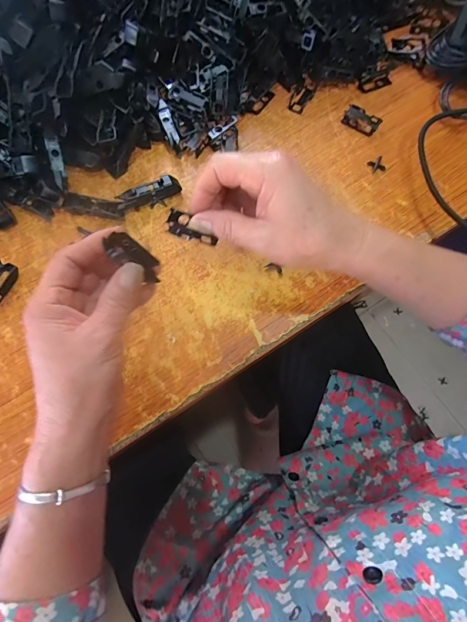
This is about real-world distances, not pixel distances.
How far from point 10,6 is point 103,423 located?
0.420 meters

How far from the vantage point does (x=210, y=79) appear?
0.376 m

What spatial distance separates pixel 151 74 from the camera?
0.384m

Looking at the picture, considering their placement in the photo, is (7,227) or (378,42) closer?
(7,227)

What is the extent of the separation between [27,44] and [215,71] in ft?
0.616

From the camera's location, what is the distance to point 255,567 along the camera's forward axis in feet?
0.944

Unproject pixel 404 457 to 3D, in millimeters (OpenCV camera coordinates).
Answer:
(161, 137, 326)

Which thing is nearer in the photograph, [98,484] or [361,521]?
[98,484]

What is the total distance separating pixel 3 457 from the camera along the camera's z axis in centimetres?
29.5

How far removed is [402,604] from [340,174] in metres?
0.359

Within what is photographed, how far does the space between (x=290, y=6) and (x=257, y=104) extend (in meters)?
0.102

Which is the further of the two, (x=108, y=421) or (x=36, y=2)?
(x=36, y=2)

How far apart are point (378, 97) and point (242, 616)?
51.4 centimetres

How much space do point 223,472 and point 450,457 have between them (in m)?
0.282

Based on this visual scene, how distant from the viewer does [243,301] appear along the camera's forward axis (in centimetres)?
33.3

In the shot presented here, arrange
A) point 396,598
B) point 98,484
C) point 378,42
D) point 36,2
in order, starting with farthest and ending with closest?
1. point 378,42
2. point 36,2
3. point 98,484
4. point 396,598

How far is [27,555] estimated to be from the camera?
209 mm

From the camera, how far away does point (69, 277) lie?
0.242 metres

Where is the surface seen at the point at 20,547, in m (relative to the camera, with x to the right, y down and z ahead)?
(-0.128, 0.143, 0.210)

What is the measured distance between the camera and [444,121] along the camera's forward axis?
390mm

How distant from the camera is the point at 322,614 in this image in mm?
223

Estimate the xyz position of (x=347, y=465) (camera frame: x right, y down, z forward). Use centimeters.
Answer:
(13.3, 17.9, 40.4)

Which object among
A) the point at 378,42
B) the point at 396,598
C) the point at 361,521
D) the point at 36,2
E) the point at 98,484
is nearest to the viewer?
the point at 396,598
